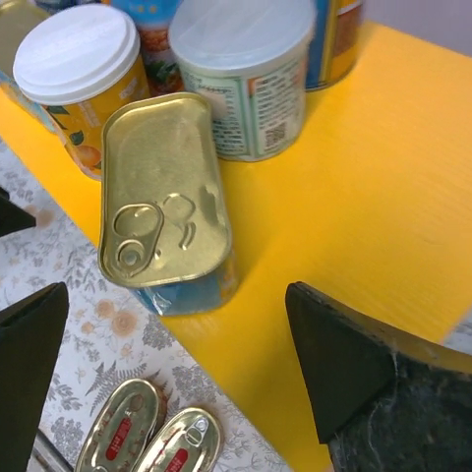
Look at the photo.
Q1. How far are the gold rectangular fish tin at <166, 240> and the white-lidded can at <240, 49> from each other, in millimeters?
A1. Approximately 91 millimeters.

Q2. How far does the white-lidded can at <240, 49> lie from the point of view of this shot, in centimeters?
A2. Approximately 16.9 centimeters.

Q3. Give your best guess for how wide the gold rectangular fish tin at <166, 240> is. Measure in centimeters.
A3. Approximately 5.2 centimeters.

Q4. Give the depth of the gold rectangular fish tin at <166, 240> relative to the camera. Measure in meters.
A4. Approximately 0.156 meters.

